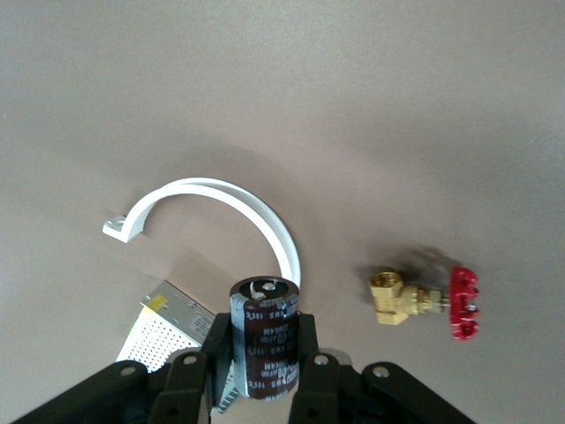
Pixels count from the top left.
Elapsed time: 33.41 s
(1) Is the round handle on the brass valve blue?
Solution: No, the handle on the brass valve is red.
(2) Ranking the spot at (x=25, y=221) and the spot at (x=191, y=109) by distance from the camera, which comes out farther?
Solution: the spot at (x=25, y=221)
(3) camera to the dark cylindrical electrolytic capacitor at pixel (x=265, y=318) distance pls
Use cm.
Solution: 13.8 cm
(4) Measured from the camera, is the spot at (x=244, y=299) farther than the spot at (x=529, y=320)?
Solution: no
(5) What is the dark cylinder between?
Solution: The two black gripper fingers.
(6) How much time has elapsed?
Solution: The elapsed time is 33.41 s.
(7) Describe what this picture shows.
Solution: A black gripper is at a dark cylindrical capacitor, with a white curved piece, a perforated metal box and a brass valve with a red handle on a plain grey surface.
